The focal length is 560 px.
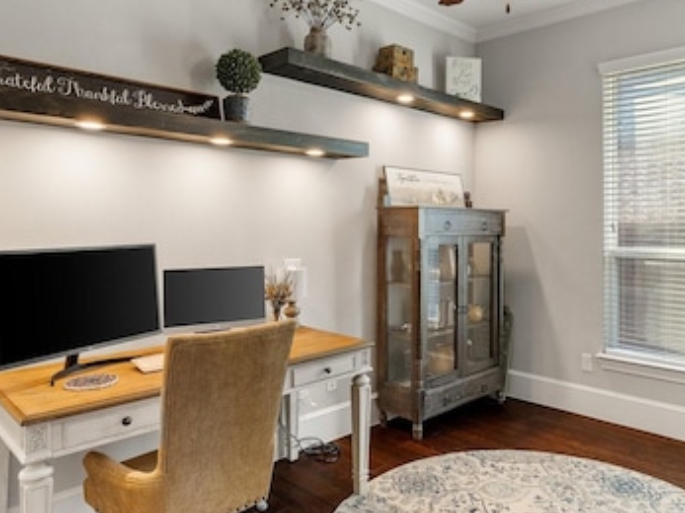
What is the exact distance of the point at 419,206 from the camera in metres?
3.53

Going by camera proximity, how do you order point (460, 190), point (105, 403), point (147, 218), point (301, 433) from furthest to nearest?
point (460, 190) → point (301, 433) → point (147, 218) → point (105, 403)

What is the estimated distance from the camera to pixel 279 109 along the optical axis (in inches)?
129

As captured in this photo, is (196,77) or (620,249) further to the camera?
(620,249)

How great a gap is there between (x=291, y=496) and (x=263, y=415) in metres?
1.04

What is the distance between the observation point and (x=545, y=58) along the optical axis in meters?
4.00

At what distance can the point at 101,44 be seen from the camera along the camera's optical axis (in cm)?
266

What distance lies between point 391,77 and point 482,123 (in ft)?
4.06

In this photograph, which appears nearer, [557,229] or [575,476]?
[575,476]

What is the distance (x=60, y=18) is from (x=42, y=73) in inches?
10.8

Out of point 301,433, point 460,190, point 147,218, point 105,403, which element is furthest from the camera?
point 460,190

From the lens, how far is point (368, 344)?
2801 millimetres

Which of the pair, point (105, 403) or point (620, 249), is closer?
point (105, 403)

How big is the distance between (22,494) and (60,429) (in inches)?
7.9

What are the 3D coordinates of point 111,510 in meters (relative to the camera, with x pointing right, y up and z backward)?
(-0.76, -0.86, -2.04)

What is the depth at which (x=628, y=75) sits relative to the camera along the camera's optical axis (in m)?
3.55

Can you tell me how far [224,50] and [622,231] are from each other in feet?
9.15

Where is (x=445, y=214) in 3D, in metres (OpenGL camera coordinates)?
(0.71, 0.29, -3.68)

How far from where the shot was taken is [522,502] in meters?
2.71

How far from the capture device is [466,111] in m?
4.09

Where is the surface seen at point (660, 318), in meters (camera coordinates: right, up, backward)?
(2.12, -0.41, -3.49)

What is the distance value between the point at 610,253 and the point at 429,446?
1.80m

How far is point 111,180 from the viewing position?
2685mm
